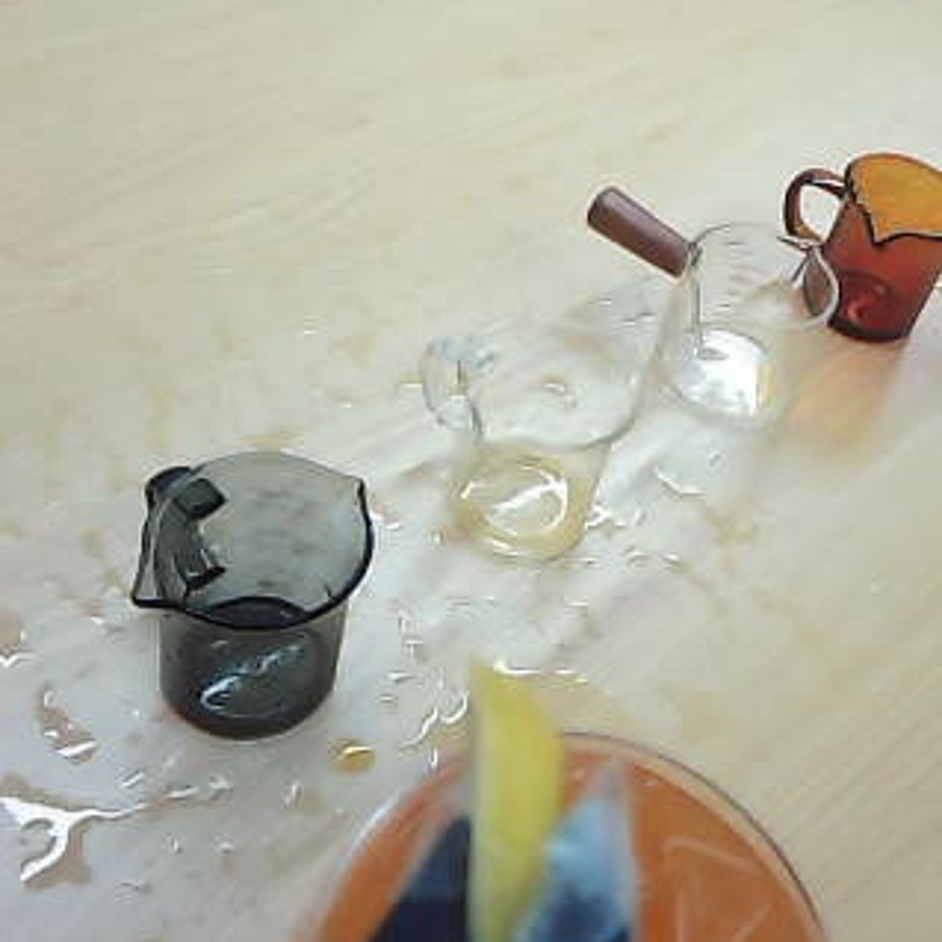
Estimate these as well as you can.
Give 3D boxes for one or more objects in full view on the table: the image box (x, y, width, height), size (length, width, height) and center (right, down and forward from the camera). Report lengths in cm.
gray glass measuring cup: [130, 452, 242, 286]; [5.9, 5.9, 6.2]; [-6.0, 3.6, 39.6] cm

